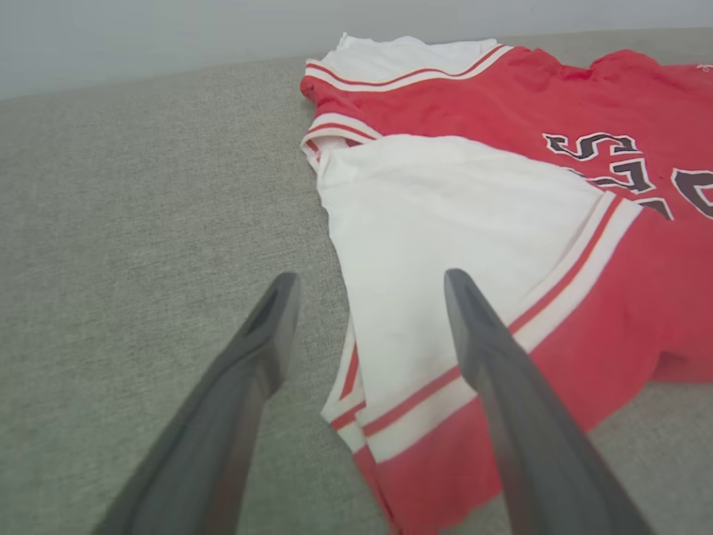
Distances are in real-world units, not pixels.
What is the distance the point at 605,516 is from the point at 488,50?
32.8cm

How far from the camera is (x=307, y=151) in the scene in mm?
213

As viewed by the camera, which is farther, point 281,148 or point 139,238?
point 281,148

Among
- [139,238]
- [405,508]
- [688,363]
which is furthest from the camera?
[139,238]

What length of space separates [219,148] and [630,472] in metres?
0.253

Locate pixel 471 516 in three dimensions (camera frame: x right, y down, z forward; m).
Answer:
(0.038, 0.083, 0.118)

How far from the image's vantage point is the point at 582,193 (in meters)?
0.169

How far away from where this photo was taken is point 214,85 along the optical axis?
27.2 cm

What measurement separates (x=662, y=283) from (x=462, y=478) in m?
0.124

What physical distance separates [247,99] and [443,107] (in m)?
0.136

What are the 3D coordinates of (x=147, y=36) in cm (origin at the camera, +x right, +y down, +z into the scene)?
(-23.2, -25.6, 40.4)

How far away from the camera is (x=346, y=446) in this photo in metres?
0.129

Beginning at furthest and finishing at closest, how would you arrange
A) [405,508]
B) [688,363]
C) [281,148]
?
[281,148], [688,363], [405,508]

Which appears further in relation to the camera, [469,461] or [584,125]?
[584,125]

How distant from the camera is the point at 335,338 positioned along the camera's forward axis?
150mm

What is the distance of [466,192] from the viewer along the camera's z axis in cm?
17.6

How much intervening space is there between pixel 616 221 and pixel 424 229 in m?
0.091

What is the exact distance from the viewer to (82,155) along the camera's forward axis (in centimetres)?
22.1

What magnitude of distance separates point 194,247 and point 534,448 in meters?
0.163

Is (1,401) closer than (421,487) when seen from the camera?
No

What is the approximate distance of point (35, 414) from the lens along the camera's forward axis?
0.449 feet

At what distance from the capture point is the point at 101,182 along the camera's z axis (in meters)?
0.205

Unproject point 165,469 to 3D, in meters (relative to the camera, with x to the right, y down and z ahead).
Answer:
(-0.030, 0.032, 0.059)
